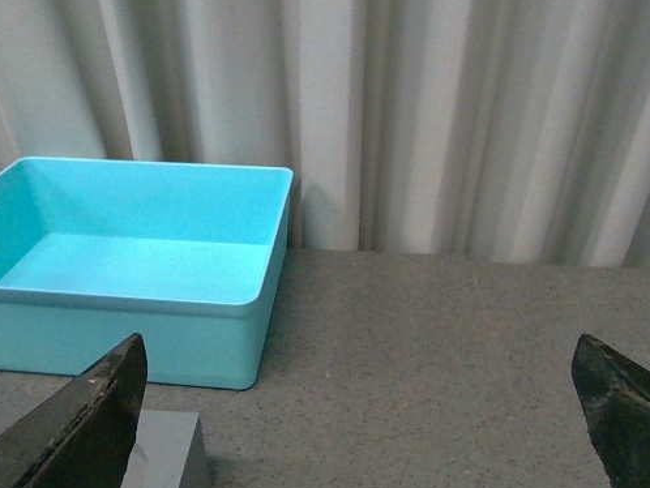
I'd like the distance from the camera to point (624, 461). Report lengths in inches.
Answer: 3.4in
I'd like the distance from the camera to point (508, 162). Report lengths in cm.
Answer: 59.5cm
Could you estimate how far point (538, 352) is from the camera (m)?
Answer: 0.487m
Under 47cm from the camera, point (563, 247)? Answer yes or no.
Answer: no
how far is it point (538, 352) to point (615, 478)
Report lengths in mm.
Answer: 428mm
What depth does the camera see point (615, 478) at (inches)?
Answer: 3.5in
